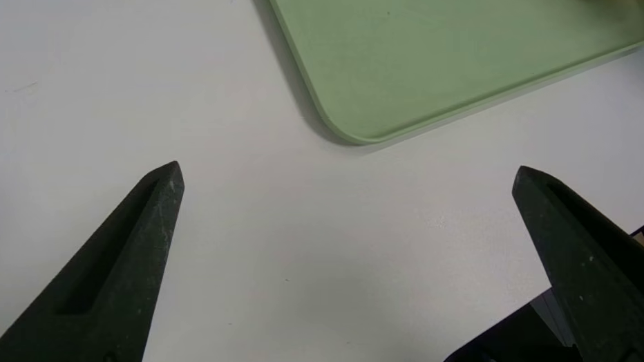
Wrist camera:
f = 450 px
The distance between the lens and the spot at (36, 289) is 21cm.
The spot at (165, 115) is at a depth of 25cm.
Measured from the camera, the spot at (526, 300) is 31cm away.
Looking through the camera, the spot at (88, 351) is about 7cm away.
Relative to the camera, the spot at (371, 249) sits at a depth of 28cm.
In camera coordinates, the spot at (168, 115) has a depth of 25cm.
The z-distance from the camera to the spot at (472, 52) is 35cm.
In the real scene, the spot at (165, 115) and the spot at (371, 249) are separated by 15cm, point to point.
